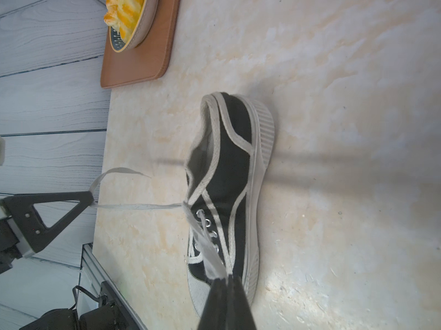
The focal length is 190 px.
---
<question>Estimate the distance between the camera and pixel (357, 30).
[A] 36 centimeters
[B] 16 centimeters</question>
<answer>B</answer>
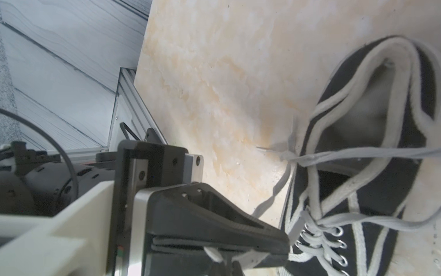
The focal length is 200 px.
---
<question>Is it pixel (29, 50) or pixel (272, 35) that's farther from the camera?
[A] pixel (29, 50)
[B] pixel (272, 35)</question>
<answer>A</answer>
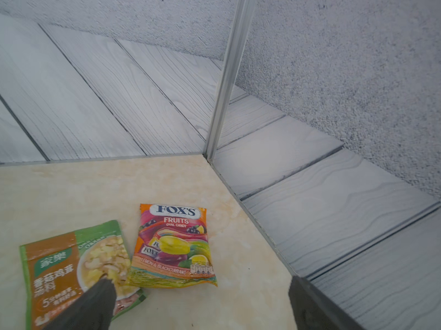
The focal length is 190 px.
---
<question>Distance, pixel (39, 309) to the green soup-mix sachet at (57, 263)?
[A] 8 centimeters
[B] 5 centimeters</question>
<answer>B</answer>
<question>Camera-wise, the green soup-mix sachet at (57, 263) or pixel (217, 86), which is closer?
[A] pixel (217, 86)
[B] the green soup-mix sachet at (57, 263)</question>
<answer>B</answer>
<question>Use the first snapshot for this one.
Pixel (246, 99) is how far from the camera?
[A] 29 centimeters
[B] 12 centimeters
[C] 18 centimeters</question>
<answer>C</answer>
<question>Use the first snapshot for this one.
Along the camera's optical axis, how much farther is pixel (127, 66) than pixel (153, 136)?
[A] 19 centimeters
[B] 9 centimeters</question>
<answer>B</answer>
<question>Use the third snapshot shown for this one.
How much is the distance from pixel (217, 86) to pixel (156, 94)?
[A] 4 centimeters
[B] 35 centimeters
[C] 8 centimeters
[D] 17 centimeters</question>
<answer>D</answer>
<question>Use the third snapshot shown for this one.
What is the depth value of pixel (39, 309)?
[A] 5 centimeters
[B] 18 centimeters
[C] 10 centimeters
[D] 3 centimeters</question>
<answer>B</answer>
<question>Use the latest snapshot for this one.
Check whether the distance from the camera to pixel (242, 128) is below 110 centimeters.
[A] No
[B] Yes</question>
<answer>B</answer>
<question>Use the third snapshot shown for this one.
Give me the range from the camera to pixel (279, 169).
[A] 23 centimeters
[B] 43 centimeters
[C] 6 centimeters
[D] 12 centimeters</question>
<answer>B</answer>
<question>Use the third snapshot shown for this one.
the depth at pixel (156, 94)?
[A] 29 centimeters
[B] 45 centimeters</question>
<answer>B</answer>
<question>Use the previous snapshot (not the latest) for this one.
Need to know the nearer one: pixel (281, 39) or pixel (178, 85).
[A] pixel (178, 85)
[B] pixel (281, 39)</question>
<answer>B</answer>
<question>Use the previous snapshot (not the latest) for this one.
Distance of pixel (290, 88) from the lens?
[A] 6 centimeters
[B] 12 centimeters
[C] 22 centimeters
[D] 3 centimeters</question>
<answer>C</answer>
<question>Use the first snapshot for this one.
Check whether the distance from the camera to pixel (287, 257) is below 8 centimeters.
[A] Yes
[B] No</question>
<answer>B</answer>
